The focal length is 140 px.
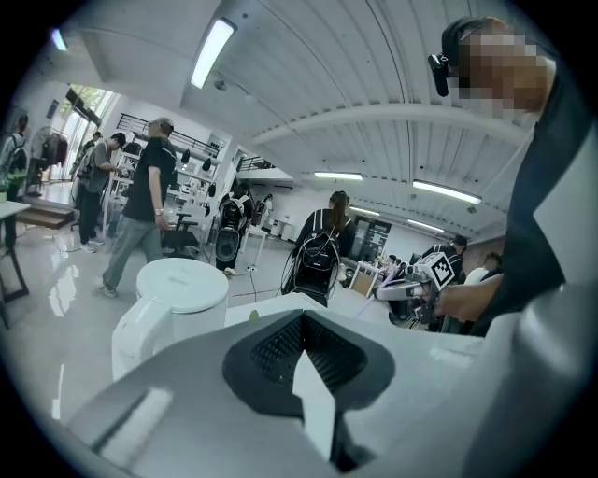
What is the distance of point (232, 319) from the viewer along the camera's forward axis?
404mm

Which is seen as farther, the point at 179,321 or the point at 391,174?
the point at 391,174

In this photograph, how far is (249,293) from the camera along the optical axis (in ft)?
6.10

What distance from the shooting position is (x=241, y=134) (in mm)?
2790

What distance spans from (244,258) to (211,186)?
5.446ft

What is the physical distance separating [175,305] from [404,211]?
529.6cm

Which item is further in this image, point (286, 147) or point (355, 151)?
point (286, 147)

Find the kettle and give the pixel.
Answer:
[172, 300]

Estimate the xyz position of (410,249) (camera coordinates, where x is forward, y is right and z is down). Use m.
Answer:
(3.942, 3.596, 0.309)

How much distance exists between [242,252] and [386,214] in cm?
449.4

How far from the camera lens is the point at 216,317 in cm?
16.1

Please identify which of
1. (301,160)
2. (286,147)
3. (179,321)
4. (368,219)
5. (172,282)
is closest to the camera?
(179,321)

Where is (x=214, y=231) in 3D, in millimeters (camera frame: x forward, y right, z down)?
(3081, -2052, -221)

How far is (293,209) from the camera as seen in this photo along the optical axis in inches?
179.53

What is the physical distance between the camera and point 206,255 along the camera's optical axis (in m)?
2.41

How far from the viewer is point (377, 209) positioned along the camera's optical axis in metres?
4.37

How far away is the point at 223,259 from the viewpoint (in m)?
1.83

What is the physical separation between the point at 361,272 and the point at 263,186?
177.23 inches
